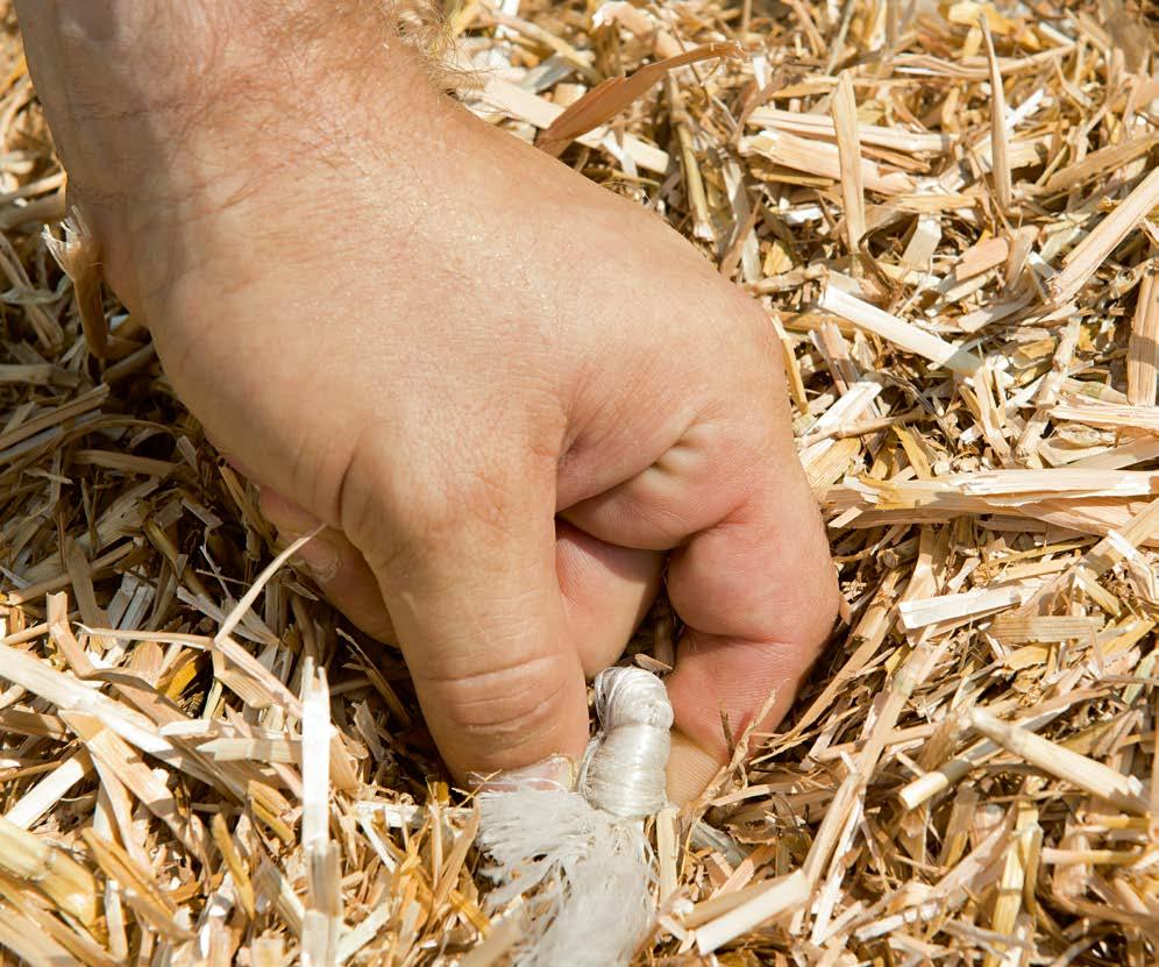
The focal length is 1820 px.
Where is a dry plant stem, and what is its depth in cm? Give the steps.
Pixel: (998, 127)
Endpoints: (985, 18), (1005, 213)
Span in the image = sqrt((1005 - 985)**2 + (213 - 18)**2) = 196 px
Actual span ~ 3.1 cm
Depth = focal length * actual span / span in the image = 1820 * 3.1 / 196 = 28.8 cm
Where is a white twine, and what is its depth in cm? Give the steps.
Pixel: (628, 744)
Endpoints: (624, 817), (634, 668)
Span in the image = sqrt((634 - 624)**2 + (817 - 668)**2) = 149 px
Actual span ~ 2.1 cm
Depth = focal length * actual span / span in the image = 1820 * 2.1 / 149 = 25.7 cm
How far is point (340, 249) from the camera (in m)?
0.22
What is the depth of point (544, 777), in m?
0.24
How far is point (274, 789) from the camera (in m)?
0.23
